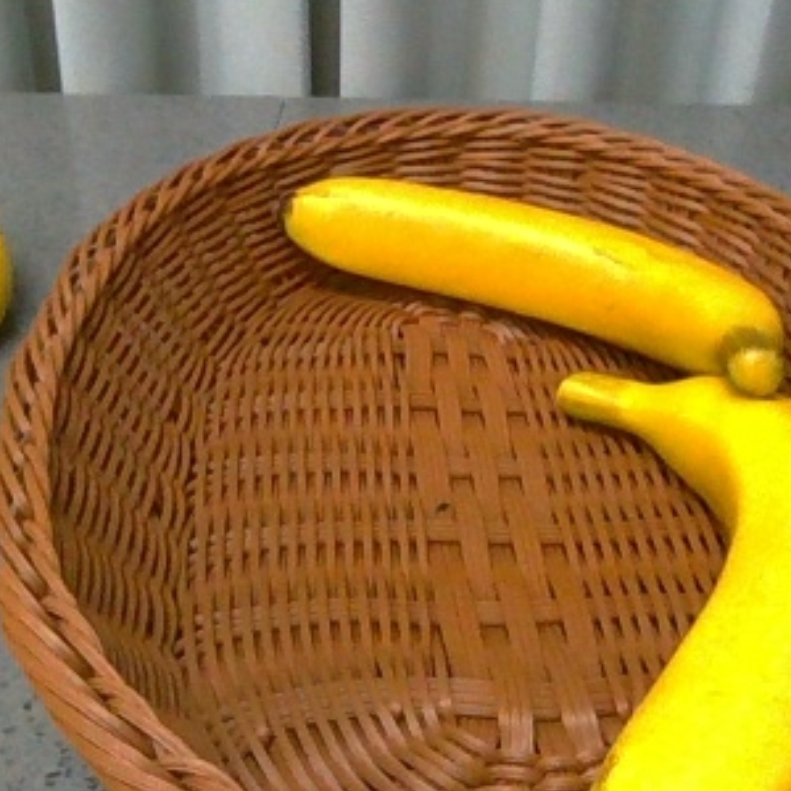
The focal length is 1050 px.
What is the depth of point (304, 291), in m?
0.410
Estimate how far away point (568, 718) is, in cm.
25.0
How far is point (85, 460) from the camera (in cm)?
27.9
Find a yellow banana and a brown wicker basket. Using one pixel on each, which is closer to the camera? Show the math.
Yellow banana: pixel (599, 278), depth ≈ 35.6 cm
Brown wicker basket: pixel (341, 605), depth ≈ 27.9 cm
Compare the depths: 27.9 < 35.6
Answer: brown wicker basket
